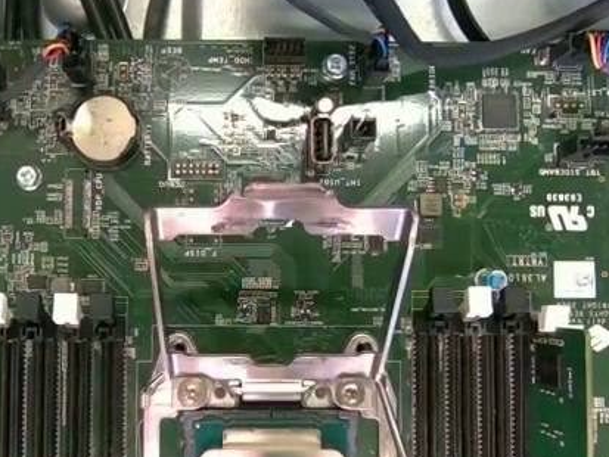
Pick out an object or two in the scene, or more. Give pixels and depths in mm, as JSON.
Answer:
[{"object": "socket", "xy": [269, 386], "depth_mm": 168}]

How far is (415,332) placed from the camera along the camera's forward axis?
0.180m

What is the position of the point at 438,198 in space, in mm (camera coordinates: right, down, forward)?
(41, -9, 186)

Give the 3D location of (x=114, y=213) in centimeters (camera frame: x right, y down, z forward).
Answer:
(-5.8, -0.5, 17.5)

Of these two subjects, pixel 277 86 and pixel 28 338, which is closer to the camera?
pixel 28 338

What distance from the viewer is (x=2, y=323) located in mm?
152

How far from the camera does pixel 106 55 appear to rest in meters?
0.181

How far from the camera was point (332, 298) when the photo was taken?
180 millimetres

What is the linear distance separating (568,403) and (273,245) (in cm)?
9.2

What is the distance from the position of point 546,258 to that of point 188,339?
0.372 ft

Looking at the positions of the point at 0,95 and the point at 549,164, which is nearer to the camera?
the point at 0,95

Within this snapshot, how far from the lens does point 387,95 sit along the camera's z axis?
19.0 cm

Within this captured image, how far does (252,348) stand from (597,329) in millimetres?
107

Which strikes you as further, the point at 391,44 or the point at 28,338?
the point at 391,44

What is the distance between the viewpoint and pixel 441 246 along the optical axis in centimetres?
18.5

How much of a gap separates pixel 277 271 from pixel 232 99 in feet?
0.182

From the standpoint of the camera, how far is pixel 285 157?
18.3cm

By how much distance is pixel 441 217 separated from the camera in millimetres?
187
